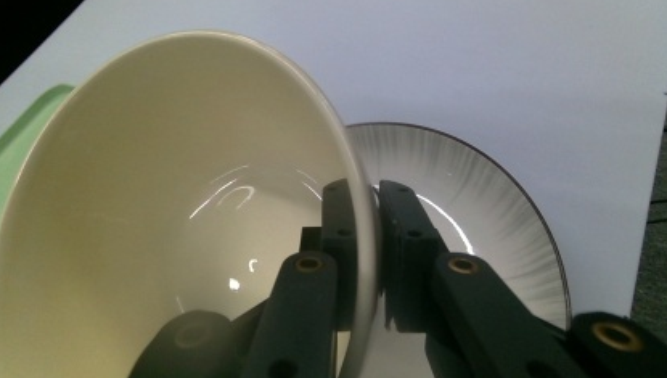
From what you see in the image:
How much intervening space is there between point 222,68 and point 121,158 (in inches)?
3.01

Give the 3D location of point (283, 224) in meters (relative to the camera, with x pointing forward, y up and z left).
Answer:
(0.172, -0.017, 0.025)

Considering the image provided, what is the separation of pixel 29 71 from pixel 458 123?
1.995ft

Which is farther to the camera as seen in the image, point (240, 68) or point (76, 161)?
point (76, 161)

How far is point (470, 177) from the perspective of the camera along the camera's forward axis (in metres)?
0.176

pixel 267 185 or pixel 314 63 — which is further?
pixel 314 63

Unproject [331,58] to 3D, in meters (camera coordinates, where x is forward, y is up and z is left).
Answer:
(0.288, 0.108, 0.001)

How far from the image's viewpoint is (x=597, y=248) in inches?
6.36

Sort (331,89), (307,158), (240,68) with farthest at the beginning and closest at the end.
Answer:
(331,89) → (307,158) → (240,68)

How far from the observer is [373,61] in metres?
0.269

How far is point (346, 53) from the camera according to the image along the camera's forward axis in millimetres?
285

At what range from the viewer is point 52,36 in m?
0.544

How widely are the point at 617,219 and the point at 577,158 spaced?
37 mm

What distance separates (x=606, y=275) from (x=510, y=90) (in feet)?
0.387

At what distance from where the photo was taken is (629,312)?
147 mm

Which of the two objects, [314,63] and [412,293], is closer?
[412,293]

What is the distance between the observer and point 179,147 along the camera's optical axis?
0.172 meters

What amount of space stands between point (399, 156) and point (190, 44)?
12.3cm

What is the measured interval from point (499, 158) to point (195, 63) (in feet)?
0.538

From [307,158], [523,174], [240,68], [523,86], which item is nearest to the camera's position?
[240,68]

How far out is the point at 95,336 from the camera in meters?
0.154

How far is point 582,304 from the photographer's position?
0.503 ft

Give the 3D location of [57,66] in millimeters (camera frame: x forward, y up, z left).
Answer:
(478, 169, 383)
